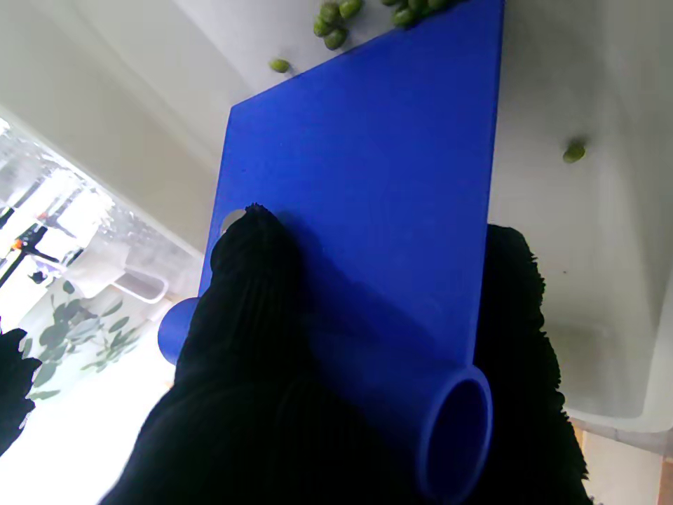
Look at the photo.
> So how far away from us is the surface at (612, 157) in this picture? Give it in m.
0.101
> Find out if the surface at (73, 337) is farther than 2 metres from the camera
nope
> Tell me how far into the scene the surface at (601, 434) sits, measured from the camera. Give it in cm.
35.6
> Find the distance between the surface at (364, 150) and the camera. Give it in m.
0.102
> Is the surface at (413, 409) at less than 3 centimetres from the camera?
nope
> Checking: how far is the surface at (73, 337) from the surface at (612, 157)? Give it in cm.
118.7
